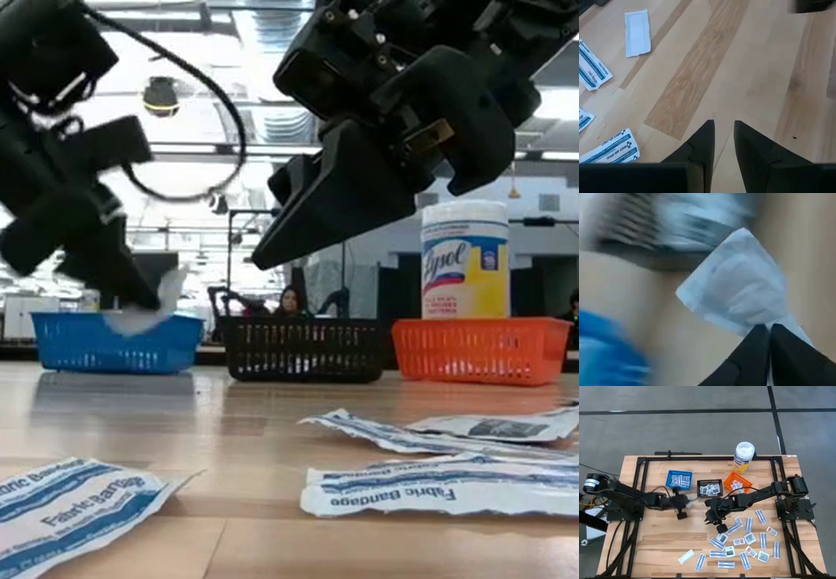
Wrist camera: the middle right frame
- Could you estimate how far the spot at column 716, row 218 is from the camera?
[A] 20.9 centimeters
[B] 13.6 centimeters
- A
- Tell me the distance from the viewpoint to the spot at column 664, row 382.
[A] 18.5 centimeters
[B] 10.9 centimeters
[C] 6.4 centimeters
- A
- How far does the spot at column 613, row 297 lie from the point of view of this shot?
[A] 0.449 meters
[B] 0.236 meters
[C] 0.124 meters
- B
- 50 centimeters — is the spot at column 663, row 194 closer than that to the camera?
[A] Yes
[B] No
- A
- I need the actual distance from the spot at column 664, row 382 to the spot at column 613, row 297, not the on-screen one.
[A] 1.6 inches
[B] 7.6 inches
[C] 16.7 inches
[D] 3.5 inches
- D
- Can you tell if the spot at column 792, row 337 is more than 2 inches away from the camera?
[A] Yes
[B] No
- A
